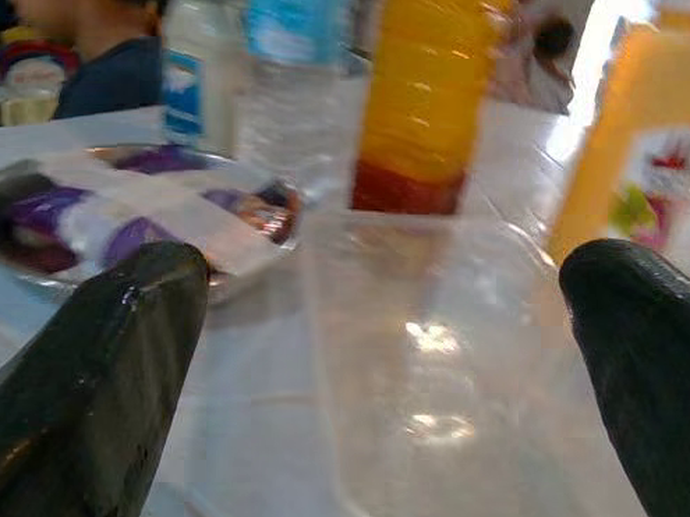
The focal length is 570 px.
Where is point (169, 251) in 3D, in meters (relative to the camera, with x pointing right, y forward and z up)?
(-0.028, 0.089, 0.001)

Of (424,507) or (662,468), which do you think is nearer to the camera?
(662,468)

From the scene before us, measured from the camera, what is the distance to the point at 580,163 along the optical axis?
0.919ft

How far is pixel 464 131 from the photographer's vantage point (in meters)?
0.29

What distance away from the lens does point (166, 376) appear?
81 millimetres

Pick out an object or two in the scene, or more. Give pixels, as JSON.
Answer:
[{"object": "clear plastic container", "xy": [445, 382]}]

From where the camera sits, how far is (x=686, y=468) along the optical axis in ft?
0.23

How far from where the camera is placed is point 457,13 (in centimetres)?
26.4

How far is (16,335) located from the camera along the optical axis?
0.771 ft

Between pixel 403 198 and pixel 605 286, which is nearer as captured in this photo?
pixel 605 286

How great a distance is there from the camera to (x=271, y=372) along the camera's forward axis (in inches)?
9.39

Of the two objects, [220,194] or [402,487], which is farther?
[220,194]

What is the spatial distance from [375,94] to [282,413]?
16.8cm

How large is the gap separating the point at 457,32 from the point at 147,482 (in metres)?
0.25

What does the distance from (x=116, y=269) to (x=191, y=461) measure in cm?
13.5

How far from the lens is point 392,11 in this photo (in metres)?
0.28

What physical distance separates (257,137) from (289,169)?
29mm

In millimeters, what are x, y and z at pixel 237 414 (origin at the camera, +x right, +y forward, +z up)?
(-40, 216, -59)
